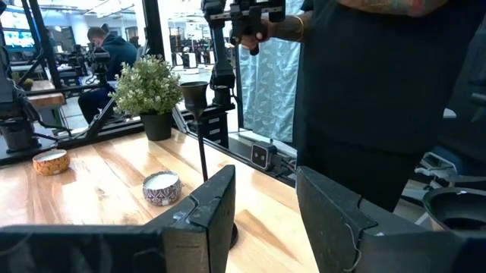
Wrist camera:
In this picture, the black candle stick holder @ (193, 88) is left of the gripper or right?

Left, that's it.

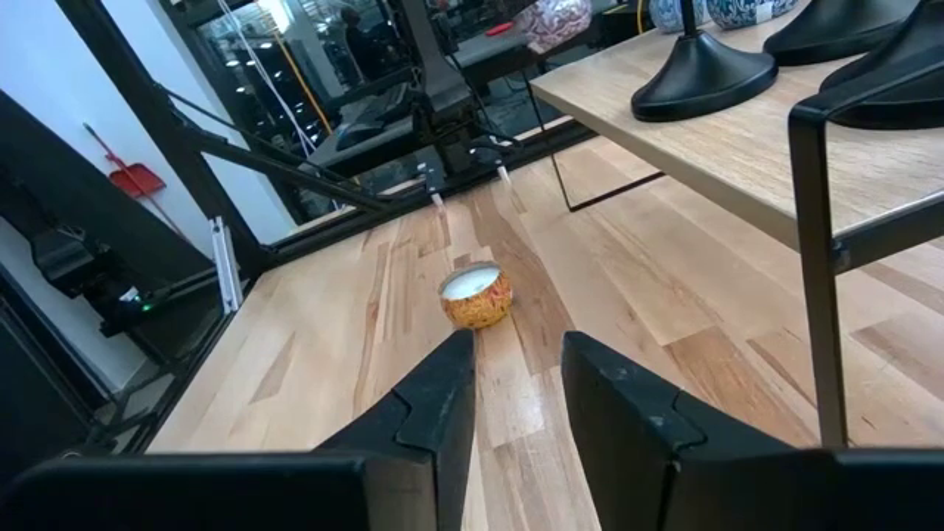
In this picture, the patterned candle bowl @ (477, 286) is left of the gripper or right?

Left, that's it.

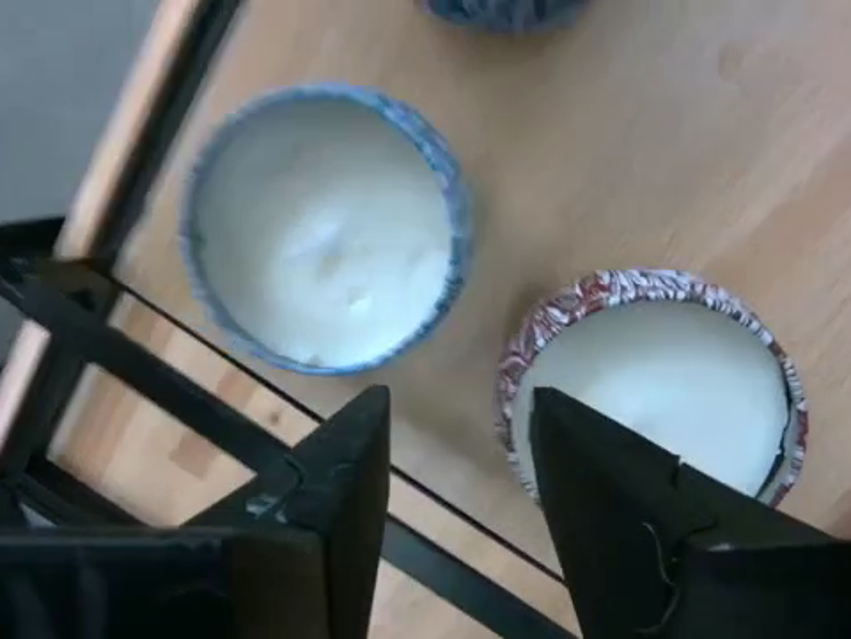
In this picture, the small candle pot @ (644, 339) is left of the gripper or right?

Right, that's it.

